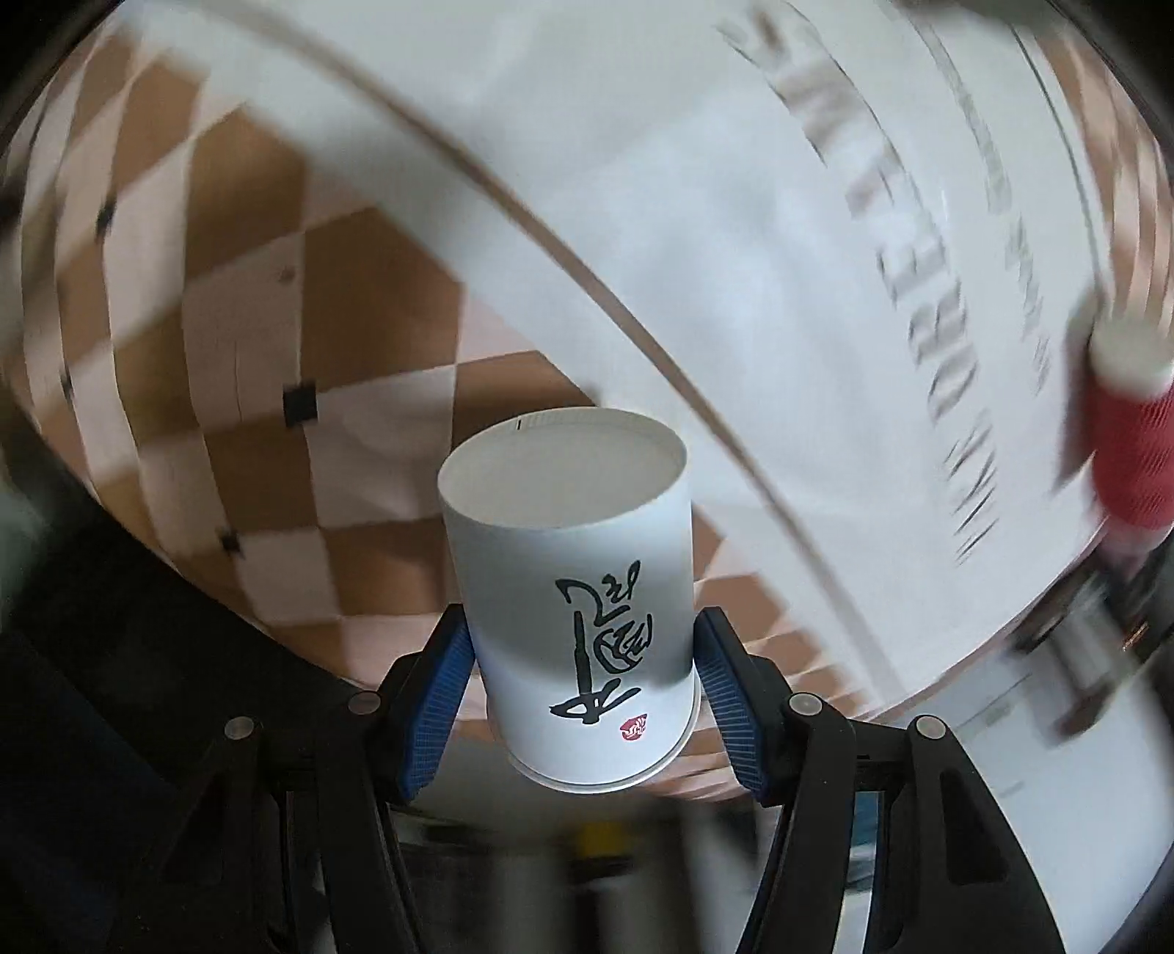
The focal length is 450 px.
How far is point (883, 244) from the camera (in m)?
0.111
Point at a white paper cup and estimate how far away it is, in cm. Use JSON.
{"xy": [569, 521], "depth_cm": 8.2}
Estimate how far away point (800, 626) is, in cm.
24.6
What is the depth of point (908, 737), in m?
0.061
